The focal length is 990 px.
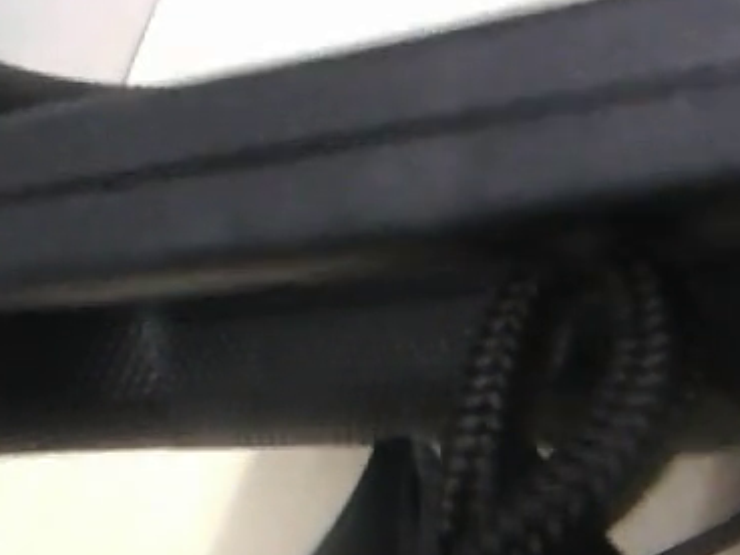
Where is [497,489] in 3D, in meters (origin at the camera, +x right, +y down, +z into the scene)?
(0.012, 0.020, 0.091)

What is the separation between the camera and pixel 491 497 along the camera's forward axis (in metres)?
0.090

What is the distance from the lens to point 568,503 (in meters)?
0.083

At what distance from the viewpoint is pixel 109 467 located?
14.87 inches

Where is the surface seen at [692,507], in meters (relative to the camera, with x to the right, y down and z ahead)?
(0.088, 0.063, 0.264)

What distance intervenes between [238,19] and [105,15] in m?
0.060

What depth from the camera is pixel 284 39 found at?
16.37 inches

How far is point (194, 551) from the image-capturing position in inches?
13.54

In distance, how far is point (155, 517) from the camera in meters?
0.358

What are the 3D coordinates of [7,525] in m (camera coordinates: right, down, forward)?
(-0.137, 0.095, 0.392)

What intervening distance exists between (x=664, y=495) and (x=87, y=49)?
310 mm

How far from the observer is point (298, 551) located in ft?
1.057

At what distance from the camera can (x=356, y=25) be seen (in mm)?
398

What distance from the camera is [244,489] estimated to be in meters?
0.343

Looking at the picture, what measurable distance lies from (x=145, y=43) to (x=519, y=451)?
401 mm
